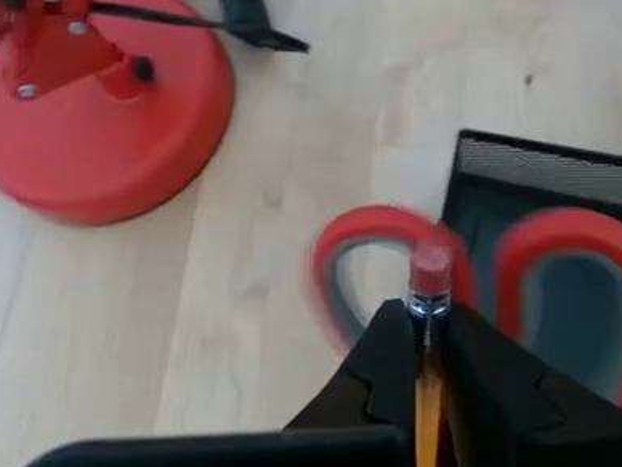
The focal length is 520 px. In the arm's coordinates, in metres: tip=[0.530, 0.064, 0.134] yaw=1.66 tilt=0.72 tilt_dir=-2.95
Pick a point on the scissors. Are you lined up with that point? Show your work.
Scissors: at (569, 235)
Spot straight below the gripper: (427, 320)
Error right in the picture ~ 0.027 m
Error up in the picture ~ 0.014 m
Picture right, in the arm's axes = (cos(yaw), sin(yaw)) = (cos(1.66), sin(1.66)) = (-0.089, 0.996)
Picture up, in the arm's axes = (-sin(yaw), cos(yaw)) = (-0.996, -0.089)
Move = error right * picture right + error up * picture up = 0.027 * (-0.089, 0.996) + 0.014 * (-0.996, -0.089) = (-0.016, 0.026) m
Target = tip + move = (0.530, 0.064) + (-0.016, 0.026) = (0.514, 0.090) m
Length of the move = sqrt((-0.016)**2 + 0.026**2) = 0.031 m
Lined up (within 0.02 m)? 0.031 >= 0.02, so no
